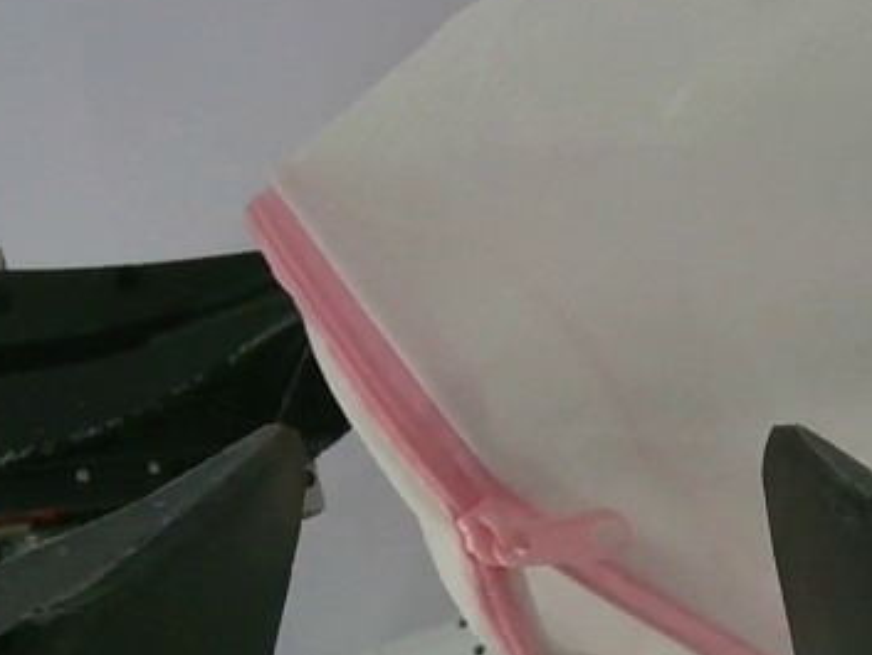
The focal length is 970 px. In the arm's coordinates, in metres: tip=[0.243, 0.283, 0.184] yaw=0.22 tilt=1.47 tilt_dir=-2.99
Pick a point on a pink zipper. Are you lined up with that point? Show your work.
Pink zipper: at (505, 535)
Where the gripper would land if it went straight down: (534, 438)
Error right in the picture ≈ 0.013 m, after correcting for the viewing angle (in raw pixels, the point is left of the landing spot)
Error up in the picture ≈ -0.005 m
Picture right, in the arm's axes = (cos(yaw), sin(yaw)) = (cos(0.22), sin(0.22)) = (0.976, 0.218)
Picture up, in the arm's axes = (-sin(yaw), cos(yaw)) = (-0.218, 0.976)
Move = error right × picture right + error up × picture up = 0.013 × (0.976, 0.218) + (-0.005) × (-0.218, 0.976) = (0.014, -0.002) m
Target = tip + move = (0.243, 0.283) + (0.014, -0.002) = (0.257, 0.281) m
Distance to move = √(0.014² + (-0.002)²) = 0.014 m
Lined up (within 0.02 m)? 0.014 < 0.02, so yes
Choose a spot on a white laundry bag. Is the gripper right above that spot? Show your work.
White laundry bag: at (868, 137)
Where the gripper would land if it went straight down: (534, 438)
Error right in the picture ≈ -0.041 m, after correcting for the viewing angle (in raw pixels, the point is right of the landing spot)
Error up in the picture ≈ 0.023 m
Picture right, in the arm's axes = (cos(yaw), sin(yaw)) = (cos(0.22), sin(0.22)) = (0.976, 0.218)
Picture up, in the arm's axes = (-sin(yaw), cos(yaw)) = (-0.218, 0.976)
Move = error right × picture right + error up × picture up = -0.041 × (0.976, 0.218) + 0.023 × (-0.218, 0.976) = (-0.045, 0.014) m
Target = tip + move = (0.243, 0.283) + (-0.045, 0.014) = (0.198, 0.297) m
Distance to move = √((-0.045)² + 0.014²) = 0.047 m
Lined up (within 0.02 m)? 0.047 ≥ 0.02, so no
